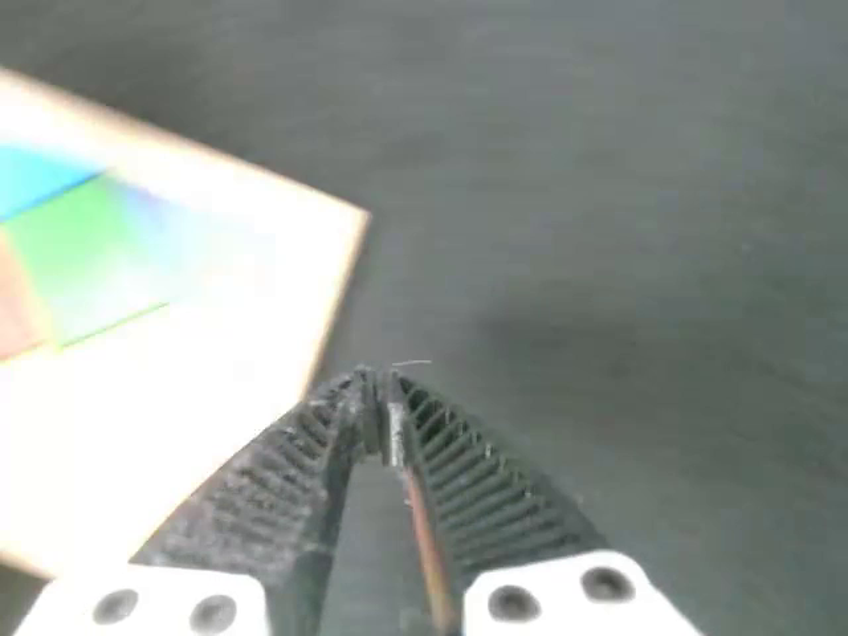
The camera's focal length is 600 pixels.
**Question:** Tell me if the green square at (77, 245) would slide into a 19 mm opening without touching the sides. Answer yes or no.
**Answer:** no

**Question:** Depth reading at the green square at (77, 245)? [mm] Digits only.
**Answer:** 156

